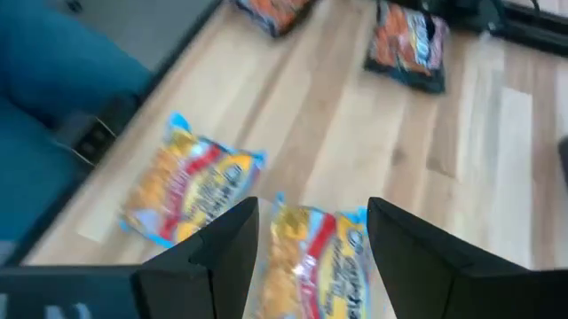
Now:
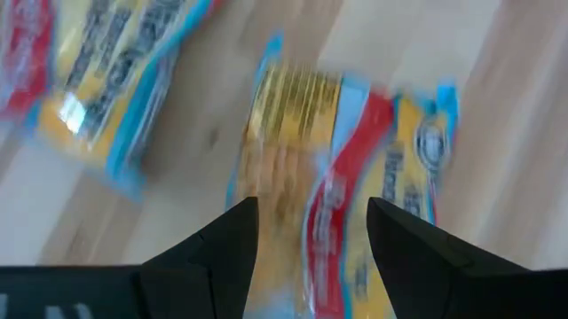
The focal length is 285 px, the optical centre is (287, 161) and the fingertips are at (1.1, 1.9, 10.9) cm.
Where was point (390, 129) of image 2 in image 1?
[334, 231]
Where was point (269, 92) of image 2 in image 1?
[280, 216]
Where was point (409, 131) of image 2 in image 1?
[344, 231]
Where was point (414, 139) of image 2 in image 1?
[346, 235]
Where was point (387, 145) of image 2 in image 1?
[334, 238]
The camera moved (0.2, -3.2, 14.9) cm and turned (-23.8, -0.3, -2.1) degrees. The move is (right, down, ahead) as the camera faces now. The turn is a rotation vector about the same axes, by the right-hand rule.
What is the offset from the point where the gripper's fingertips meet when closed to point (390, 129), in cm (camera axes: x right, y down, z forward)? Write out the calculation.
Same point in image 1: (334, 231)
Lens distortion: small
Without the rotation = (334, 231) rotated by (23.8, 0.3, 2.1) degrees = (334, 112)
Parallax in x = 334 − 390 = -56 px
Pixels from centre = 334 − 287 = 47 px
Depth = (focal length × move right − pixels from centre × move ahead) / parallax = (285 × 0.2 − 47 × 14.9) / (-56) = (57 − 700.3) / (-56) = -643.3 / (-56) = 11.5 cm
Right of the camera = (x − centre x) × depth / focal length = (390 − 287) × 11.5 / 285 = 4.2 cm
Down from the camera = (y − centre y) × depth / focal length = (129 − 161) × 11.5 / 285 = -1.3 cm
Offset = (right, down, depth) − fingertips = (4.2, -1.3, 11.5) − (1.1, 1.9, 10.9) = (3.1, -3.2, 0.6) cm
Is that point where the fingertips would close? no
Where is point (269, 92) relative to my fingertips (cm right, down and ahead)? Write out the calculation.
Same point in image 1: (280, 216)
Lens distortion: small, but there's too little parallax to triangulate reliably
Depth ≈ 11.3 cm
Right of the camera = (x − centre x) × depth / focal length = (269 − 287) × 11.3 / 285 = -0.7 cm
Down from the camera = (y − centre y) × depth / focal length = (92 − 161) × 11.3 / 285 = -2.7 cm
Offset = (right, down, depth) − fingertips = (-0.7, -2.7, 11.3) − (1.1, 1.9, 10.9) = (-1.8, -4.6, 0.4) cm
Is that point where the fingertips would close? no
